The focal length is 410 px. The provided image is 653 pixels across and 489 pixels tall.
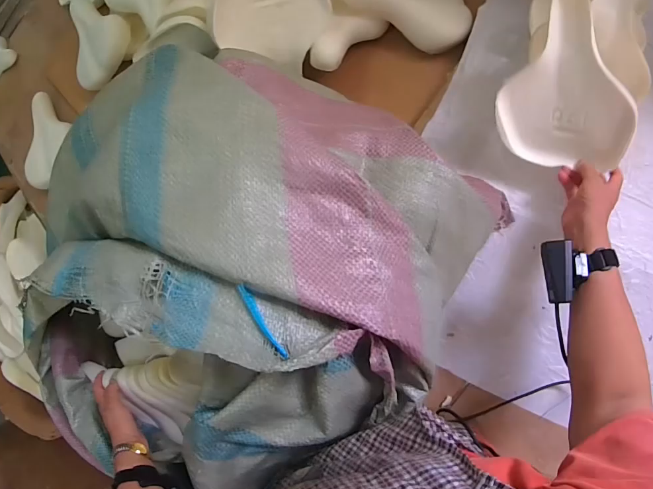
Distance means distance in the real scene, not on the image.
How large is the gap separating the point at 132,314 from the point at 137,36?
29.30 inches

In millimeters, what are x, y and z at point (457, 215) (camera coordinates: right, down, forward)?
(141, -29, 424)

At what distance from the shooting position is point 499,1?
56.7cm

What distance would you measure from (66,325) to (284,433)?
44.3 cm

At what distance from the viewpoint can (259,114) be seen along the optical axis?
1.266ft

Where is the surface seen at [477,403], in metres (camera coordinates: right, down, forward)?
(0.206, 0.236, 0.526)

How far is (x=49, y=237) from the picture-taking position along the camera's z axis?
22.95 inches

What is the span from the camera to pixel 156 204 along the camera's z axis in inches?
14.22

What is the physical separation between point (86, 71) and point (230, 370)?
2.573ft

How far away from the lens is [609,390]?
299mm

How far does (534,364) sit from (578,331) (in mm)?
166

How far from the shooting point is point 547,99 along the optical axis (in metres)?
0.453

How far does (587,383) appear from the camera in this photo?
1.072 ft

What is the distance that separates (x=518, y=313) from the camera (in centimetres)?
52.0

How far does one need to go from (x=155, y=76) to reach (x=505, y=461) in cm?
53.2

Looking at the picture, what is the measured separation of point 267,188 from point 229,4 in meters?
0.340

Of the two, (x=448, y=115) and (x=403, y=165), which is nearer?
(x=403, y=165)

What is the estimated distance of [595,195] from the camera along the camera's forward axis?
1.343ft

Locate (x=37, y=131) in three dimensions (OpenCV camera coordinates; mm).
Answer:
(-738, -239, 808)
